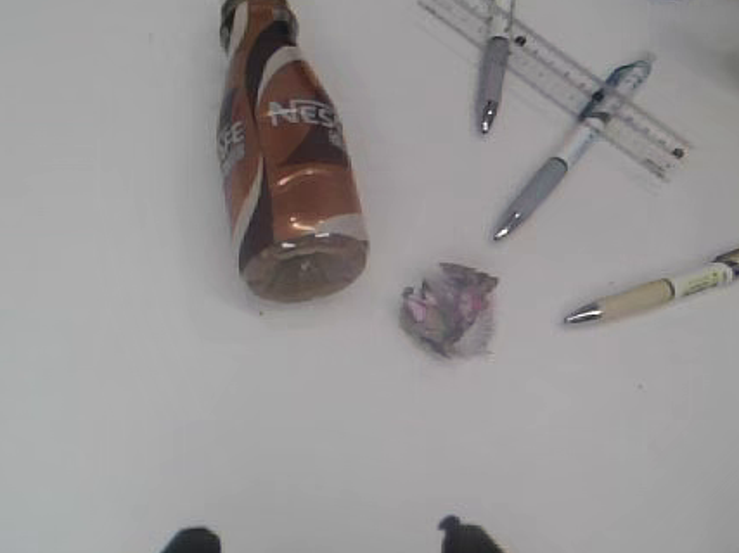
| the coffee @ (284, 170) depth estimate (inches) | 14 |
| distance from camera to the paper ball @ (452, 308) (inches) | 15 |
